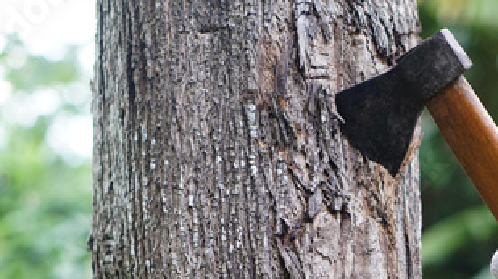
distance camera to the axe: 30.1 inches.
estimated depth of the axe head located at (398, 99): 29.2 inches.
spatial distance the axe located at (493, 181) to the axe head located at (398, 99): 4.2 inches.
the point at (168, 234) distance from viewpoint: 27.9 inches.
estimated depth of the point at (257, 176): 27.8 inches.
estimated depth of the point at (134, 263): 28.5 inches.
